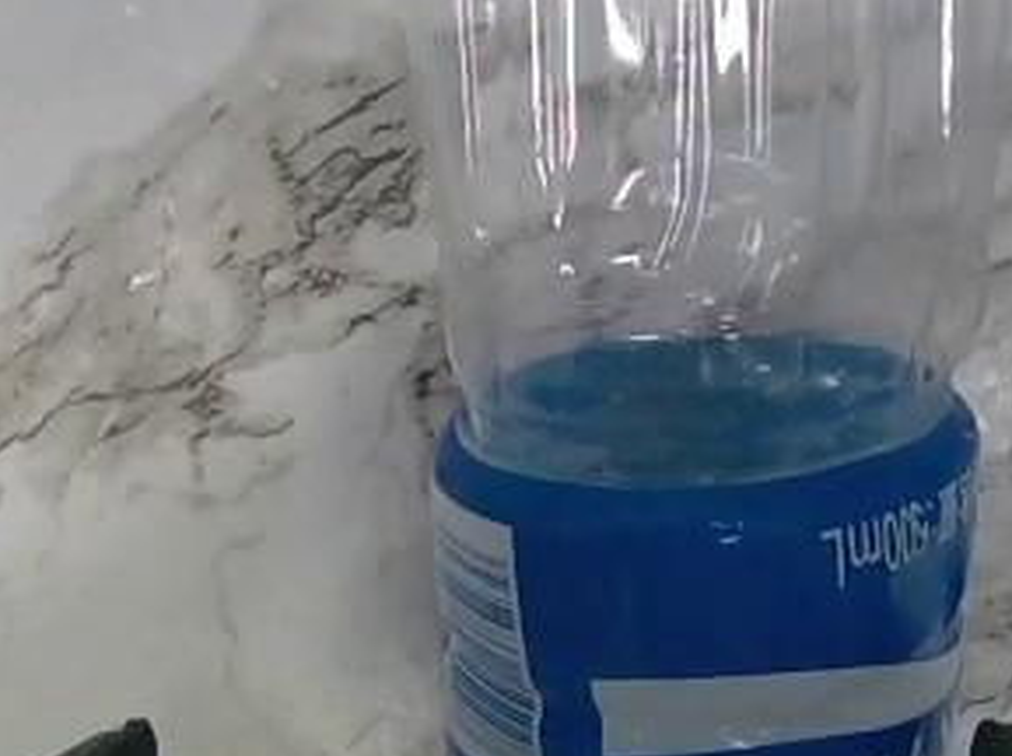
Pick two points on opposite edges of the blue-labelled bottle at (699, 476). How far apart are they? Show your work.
True size ≈ 5.6 cm
Endpoints: (439, 476), (971, 476)
Apparent size = 971 - 439 = 532 px
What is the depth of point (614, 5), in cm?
17.8
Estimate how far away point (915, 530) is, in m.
0.139
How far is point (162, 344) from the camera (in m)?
0.188
